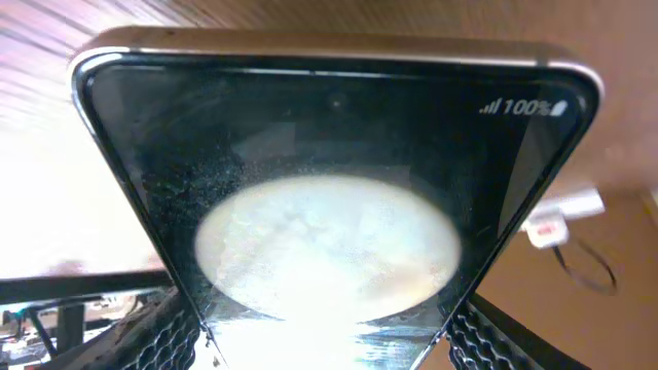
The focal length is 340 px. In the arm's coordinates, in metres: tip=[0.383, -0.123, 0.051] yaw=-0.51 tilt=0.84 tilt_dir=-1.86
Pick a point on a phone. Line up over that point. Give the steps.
Phone: at (336, 162)
Going straight down, the gripper lands at: (326, 303)
Offset right in the image ≈ 0.007 m
Offset up in the image ≈ 0.049 m
Image right, in the arm's axes = (cos(yaw), sin(yaw)) = (cos(-0.51), sin(-0.51)) = (0.873, -0.488)
Image up, in the arm's axes = (-sin(yaw), cos(yaw)) = (0.488, 0.873)
Move = offset right · image right + offset up · image up = 0.007 · (0.873, -0.488) + 0.049 · (0.488, 0.873) = (0.030, 0.039) m
Target = tip + move = (0.383, -0.123) + (0.030, 0.039) = (0.413, -0.084) m
Length of the move = √(0.030² + 0.039²) = 0.049 m
Already lined up (within 0.02 m)? 0.049 ≥ 0.02, so no
